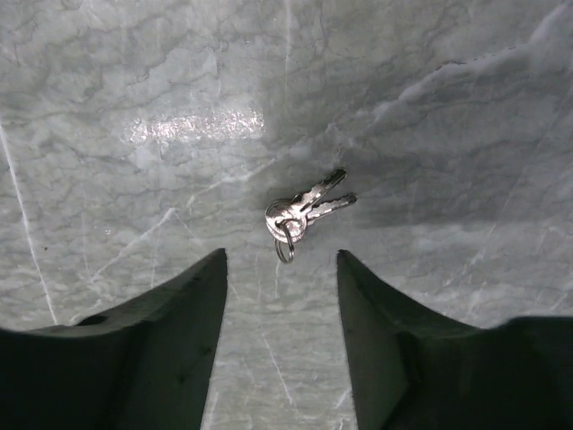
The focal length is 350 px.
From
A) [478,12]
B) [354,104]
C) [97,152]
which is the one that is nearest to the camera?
[478,12]

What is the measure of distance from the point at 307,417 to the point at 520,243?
0.716 ft

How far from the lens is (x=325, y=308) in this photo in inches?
7.87

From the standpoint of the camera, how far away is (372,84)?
12.4cm

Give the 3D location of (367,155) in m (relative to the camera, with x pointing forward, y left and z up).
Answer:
(0.140, -0.032, 0.024)

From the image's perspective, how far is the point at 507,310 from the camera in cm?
17.7

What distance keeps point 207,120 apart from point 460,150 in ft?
0.327

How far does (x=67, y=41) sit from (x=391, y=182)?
0.137 m

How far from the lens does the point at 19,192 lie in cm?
18.6

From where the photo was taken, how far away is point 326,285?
0.619 feet

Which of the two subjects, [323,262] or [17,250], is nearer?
[323,262]

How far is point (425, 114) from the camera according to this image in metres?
0.127

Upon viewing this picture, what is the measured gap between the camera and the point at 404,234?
16.0 cm

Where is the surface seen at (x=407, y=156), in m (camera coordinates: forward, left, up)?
(0.138, -0.048, 0.023)

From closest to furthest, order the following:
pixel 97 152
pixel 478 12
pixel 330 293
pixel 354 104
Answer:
pixel 478 12 → pixel 354 104 → pixel 97 152 → pixel 330 293

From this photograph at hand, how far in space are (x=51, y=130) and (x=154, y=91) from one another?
0.058 metres

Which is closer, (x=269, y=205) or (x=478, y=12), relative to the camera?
(x=478, y=12)

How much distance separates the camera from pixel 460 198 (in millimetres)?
145

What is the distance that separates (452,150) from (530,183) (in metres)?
0.034

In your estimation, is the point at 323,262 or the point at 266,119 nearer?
the point at 266,119

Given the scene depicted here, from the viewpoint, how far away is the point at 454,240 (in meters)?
0.158

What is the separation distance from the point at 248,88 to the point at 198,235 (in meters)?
0.082

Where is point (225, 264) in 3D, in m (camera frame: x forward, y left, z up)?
(0.141, 0.024, -0.020)
